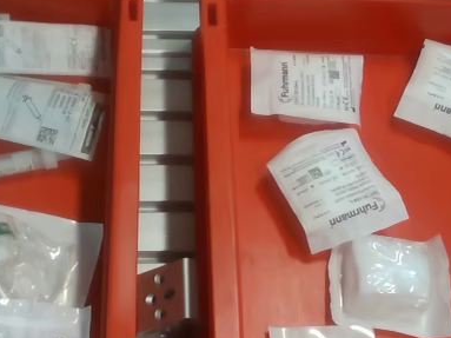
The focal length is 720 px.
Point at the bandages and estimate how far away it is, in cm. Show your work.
Location: (336, 189)
Edges: (309, 135), (362, 236)
Size in pixels = √((362 − 309)² + (236 − 135)²) = 114 px
Real size ≈ 8.2 cm
Distance = focal length × real size ÷ size in pixels = 720 × 8.2 ÷ 114 = 51.8 cm
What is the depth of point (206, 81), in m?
0.48
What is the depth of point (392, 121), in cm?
56.2
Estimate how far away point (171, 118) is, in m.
0.56
